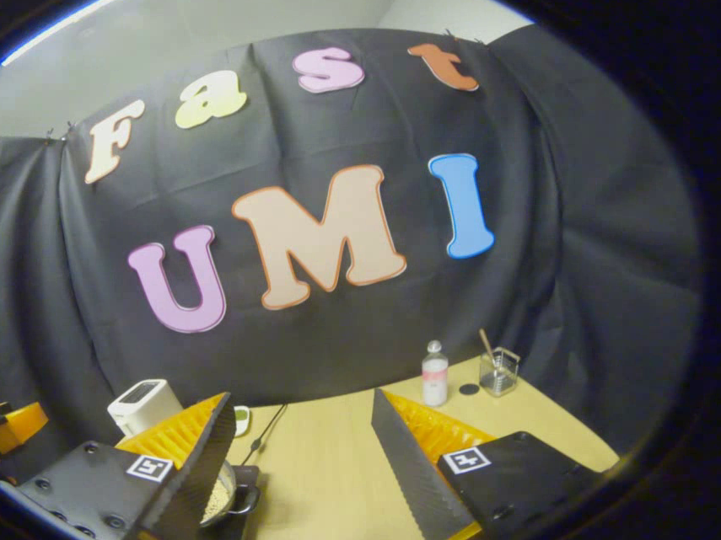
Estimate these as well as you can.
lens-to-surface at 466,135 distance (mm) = 615
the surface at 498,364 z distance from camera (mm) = 571
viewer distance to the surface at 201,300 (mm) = 585
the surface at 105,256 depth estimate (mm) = 509
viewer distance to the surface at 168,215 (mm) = 546
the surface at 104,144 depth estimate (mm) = 456
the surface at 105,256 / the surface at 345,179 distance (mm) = 714
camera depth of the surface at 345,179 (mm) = 595
